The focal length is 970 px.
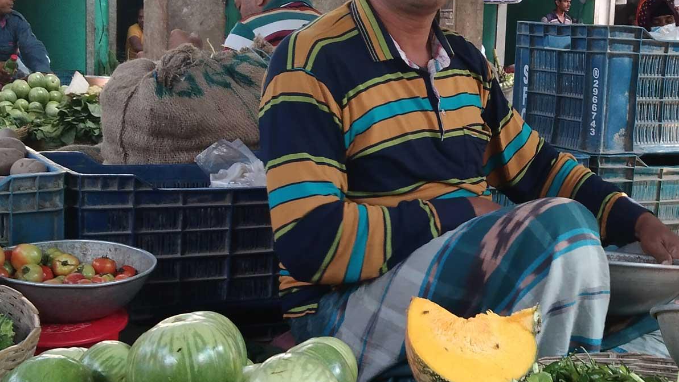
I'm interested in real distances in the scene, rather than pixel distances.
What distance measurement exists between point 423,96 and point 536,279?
61 centimetres

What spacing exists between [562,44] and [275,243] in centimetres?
245

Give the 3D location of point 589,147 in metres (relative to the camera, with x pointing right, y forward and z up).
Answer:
(1.12, 4.27, 0.19)

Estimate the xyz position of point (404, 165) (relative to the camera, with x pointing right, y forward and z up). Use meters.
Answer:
(0.17, 2.60, 0.07)

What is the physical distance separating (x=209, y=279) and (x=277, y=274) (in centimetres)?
26

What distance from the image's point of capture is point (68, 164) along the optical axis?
4.09 meters

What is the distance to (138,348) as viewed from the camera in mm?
1603

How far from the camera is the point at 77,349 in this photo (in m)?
1.90

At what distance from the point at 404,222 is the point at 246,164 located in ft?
4.38

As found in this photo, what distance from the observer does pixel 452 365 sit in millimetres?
1890

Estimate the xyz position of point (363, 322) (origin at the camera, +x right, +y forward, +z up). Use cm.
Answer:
(6, 251, -34)

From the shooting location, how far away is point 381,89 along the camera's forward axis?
102 inches

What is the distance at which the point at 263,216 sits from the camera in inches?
141

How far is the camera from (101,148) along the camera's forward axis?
14.3 feet

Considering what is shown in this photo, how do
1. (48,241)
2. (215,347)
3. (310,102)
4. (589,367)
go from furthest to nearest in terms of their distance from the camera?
(48,241) → (310,102) → (589,367) → (215,347)

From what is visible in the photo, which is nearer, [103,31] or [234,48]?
[234,48]

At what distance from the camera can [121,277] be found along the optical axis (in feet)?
10.1

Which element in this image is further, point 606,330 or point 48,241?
point 48,241

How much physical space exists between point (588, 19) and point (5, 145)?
47.7 ft

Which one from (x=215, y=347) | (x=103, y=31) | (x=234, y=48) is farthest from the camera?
(x=103, y=31)

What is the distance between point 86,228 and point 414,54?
4.70 ft

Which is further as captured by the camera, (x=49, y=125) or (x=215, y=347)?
(x=49, y=125)

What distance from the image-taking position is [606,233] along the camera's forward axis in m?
2.89
